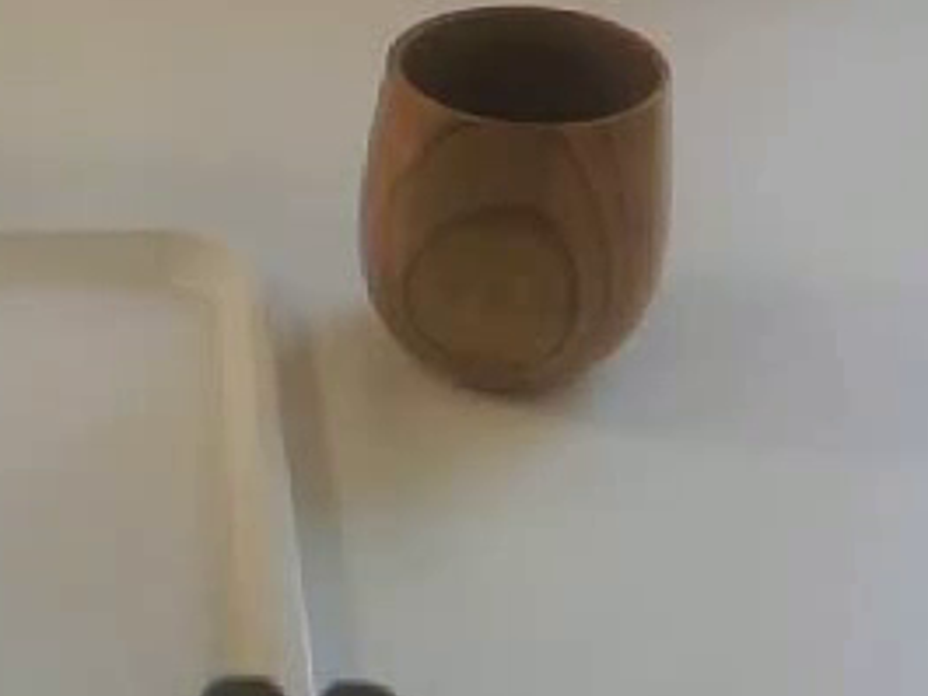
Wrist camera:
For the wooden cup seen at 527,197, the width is 3.0 inches.
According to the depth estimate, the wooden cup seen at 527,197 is 16.2 inches from the camera.
